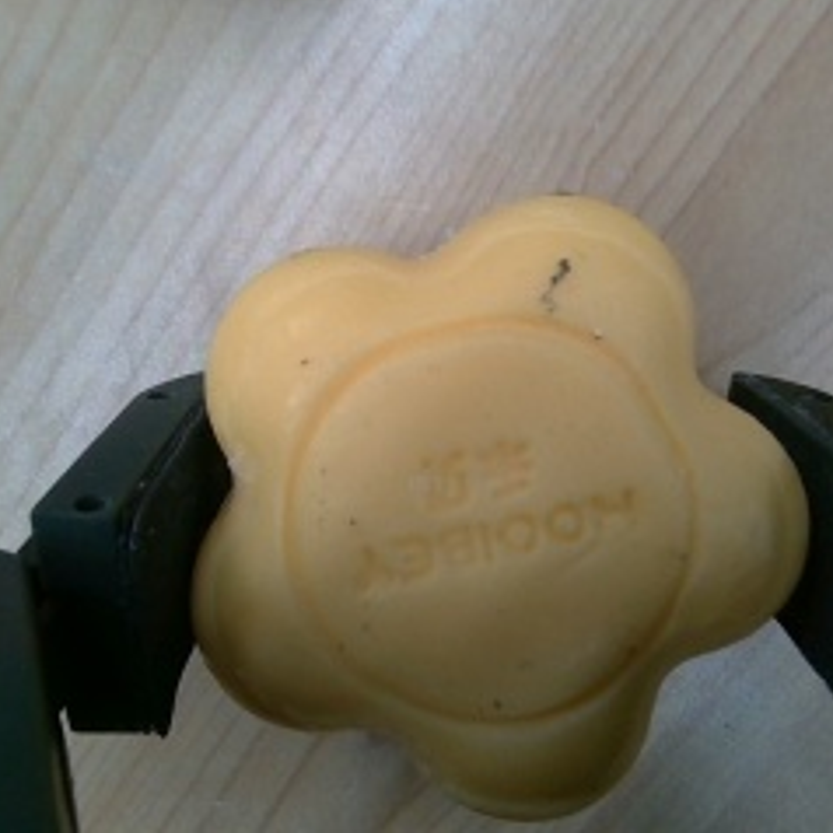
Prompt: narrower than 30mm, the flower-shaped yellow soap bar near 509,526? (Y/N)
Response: N.

